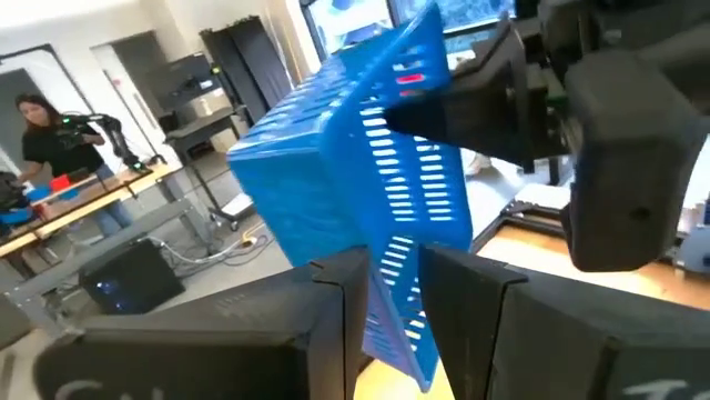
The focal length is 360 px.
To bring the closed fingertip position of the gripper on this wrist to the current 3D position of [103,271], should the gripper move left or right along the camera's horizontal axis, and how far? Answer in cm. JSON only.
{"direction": "left", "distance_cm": 165.4}

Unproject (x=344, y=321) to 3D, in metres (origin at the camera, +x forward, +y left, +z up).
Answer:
(0.062, 0.002, -0.021)

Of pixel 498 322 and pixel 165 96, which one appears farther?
pixel 165 96

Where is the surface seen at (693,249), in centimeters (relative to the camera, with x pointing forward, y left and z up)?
(53.4, -50.6, -7.0)

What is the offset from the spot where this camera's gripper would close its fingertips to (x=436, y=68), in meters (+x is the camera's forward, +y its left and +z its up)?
(0.087, -0.033, 0.093)

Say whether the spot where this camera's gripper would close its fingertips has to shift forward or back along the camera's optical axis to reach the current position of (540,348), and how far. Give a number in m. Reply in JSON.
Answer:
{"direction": "back", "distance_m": 0.063}

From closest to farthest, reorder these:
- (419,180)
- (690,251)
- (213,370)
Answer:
(213,370) → (419,180) → (690,251)

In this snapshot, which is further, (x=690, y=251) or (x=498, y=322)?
(x=690, y=251)

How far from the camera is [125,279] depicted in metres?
2.344

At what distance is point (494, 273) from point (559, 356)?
0.087 feet

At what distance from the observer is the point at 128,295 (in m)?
2.362

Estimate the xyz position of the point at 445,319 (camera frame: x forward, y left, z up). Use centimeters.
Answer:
(7.8, -1.9, -2.6)

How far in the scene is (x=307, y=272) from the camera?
78mm

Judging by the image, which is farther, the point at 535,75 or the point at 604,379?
the point at 535,75

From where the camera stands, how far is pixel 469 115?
190mm

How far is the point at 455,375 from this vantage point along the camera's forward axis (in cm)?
7.4

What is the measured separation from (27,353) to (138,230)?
1.178 metres

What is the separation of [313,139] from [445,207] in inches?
6.03

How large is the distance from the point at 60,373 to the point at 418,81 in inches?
7.84

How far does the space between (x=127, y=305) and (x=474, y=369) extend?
2856 millimetres

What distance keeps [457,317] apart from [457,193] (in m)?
0.181

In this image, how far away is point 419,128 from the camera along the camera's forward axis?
20.9 cm

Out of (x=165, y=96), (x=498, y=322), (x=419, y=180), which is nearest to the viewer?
(x=498, y=322)

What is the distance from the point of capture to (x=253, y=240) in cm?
312.8

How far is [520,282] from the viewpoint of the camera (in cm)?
6.4

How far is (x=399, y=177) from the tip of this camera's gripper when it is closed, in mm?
146

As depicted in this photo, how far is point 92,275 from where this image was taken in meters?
2.280
